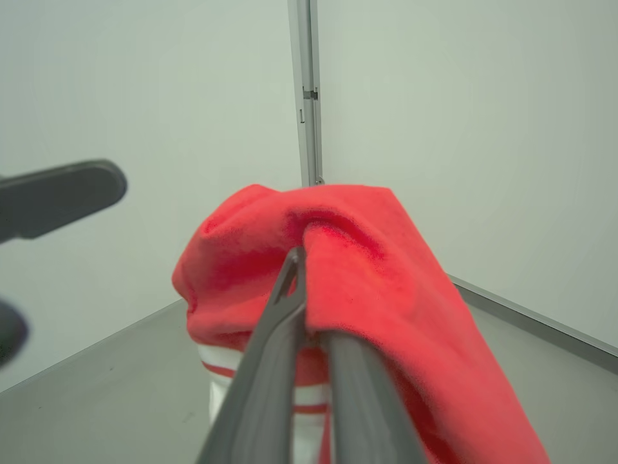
point x=20, y=139 z-depth (centimeters) ... 50.4
dist point x=20, y=139 to point x=246, y=151 (centimeters) ... 44.1
point x=589, y=240 camera distance (centimeters) ... 57.8
point x=490, y=176 camera range (centimeters) ... 65.7
point x=185, y=103 depth (centimeters) ... 65.5
closest to lens, point x=246, y=151 or point x=497, y=151 ... point x=497, y=151
